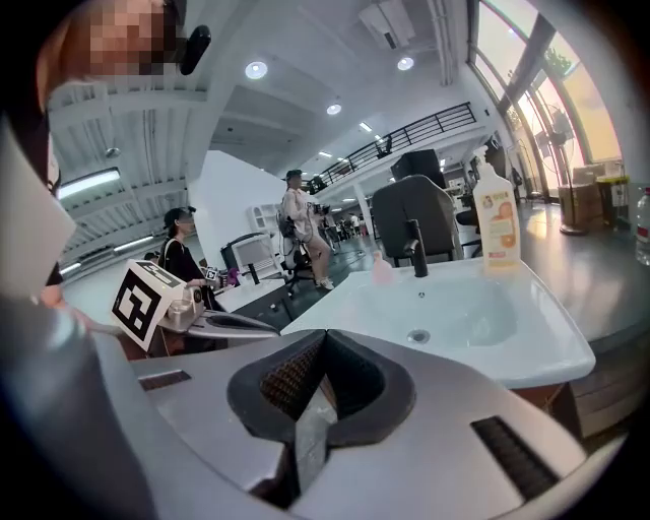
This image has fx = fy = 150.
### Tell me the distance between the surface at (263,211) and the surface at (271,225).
0.44 m

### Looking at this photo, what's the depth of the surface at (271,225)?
3.97 m

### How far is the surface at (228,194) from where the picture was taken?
3.03 m

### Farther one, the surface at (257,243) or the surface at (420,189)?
the surface at (257,243)

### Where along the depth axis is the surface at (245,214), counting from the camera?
3.40 m

